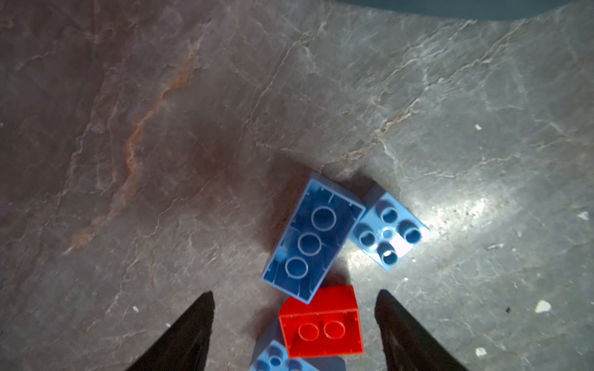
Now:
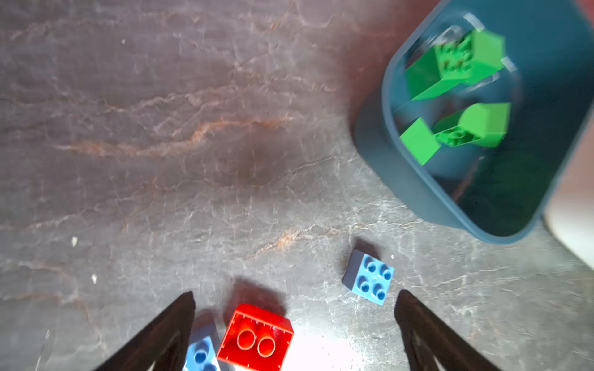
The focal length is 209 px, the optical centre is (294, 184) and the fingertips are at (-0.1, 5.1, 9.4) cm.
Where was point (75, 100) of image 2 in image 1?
[35, 210]
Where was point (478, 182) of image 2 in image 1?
out of view
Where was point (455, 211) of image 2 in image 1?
out of view
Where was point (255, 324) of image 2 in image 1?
[310, 317]
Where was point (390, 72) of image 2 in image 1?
out of view
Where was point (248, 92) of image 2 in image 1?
[129, 60]
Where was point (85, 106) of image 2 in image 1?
[45, 209]
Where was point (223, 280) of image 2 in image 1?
[261, 279]
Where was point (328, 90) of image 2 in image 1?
out of view
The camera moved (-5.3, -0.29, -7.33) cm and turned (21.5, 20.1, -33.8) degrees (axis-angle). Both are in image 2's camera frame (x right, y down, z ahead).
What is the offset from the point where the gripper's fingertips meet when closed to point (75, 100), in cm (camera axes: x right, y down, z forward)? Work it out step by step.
Same point in image 1: (35, 210)
Lens distortion: small
Without the rotation = (35, 210) rotated by (-21.5, -20.1, 33.8) degrees = (-245, 34)
Shift in x = -245 - 75 = -320 px
Pixels from centre = -245 - 294 = -539 px
Depth = (focal length * move right - pixels from centre * move ahead) / shift = (209 * (-5.3) - (-539) * (-7.33)) / (-320) = (-1107.7 - 3950.87) / (-320) = -5058.57 / (-320) = 15.8 cm
Right of the camera: about -16.6 cm
Down from the camera: about -5.9 cm
From the fingertips = (right, down, depth) - fingertips = (-16.6, -5.9, 15.8) - (-0.1, 5.1, 9.4) = (-16.5, -11.0, 6.4) cm
Between the fingers? no
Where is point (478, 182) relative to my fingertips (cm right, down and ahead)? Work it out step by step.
Same point in image 1: out of view, so can't triangulate
Estimated depth: about 22.0 cm
Right of the camera = (x - centre x) * depth / focal length = (478 - 294) * 22.0 / 209 = 19.4 cm
Down from the camera = (y - centre y) * depth / focal length = (182 - 184) * 22.0 / 209 = -0.2 cm
From the fingertips = (right, down, depth) - fingertips = (19.4, -0.2, 22.0) - (-0.1, 5.1, 9.4) = (19.5, -5.3, 12.6) cm
Between the fingers? no
